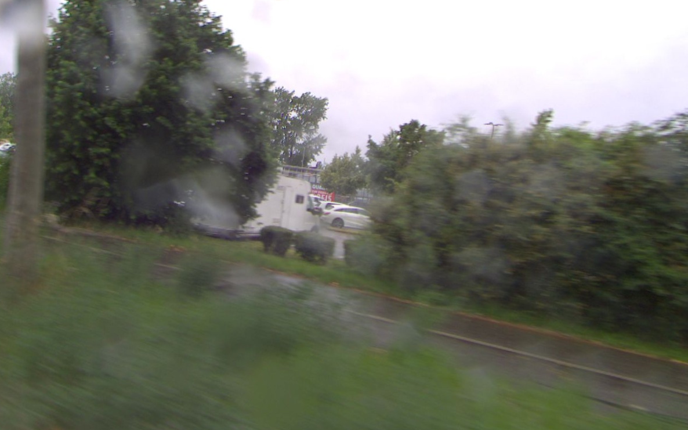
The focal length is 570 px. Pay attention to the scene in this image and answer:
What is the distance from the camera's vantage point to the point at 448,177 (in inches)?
425

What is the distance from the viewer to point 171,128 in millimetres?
13040

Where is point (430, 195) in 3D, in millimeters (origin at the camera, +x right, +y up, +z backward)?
(1526, 337, -10520)

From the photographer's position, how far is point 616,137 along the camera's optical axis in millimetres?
10073

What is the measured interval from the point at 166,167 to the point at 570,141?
8715 millimetres

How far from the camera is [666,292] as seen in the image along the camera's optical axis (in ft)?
28.1

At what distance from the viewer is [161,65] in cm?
1395

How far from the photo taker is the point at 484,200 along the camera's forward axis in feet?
32.4

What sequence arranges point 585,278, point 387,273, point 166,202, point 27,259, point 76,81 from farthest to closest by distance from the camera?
1. point 166,202
2. point 76,81
3. point 387,273
4. point 585,278
5. point 27,259

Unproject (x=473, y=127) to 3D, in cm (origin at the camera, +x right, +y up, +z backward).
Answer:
(234, 155, -1078)

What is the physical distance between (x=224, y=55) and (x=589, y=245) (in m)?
10.2

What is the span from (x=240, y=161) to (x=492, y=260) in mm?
9500

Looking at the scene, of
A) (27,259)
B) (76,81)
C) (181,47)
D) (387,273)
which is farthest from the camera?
(181,47)

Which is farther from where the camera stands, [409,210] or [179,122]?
[179,122]

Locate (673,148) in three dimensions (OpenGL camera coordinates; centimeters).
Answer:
(511, 101, -956)

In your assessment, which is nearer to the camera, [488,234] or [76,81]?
[488,234]

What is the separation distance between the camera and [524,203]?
29.7 ft

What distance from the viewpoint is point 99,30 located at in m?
12.4

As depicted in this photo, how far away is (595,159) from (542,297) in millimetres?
2288

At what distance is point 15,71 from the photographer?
16.5 feet

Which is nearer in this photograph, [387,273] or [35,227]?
[35,227]

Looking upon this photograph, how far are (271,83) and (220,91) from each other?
1.48 meters

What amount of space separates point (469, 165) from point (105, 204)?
348 inches
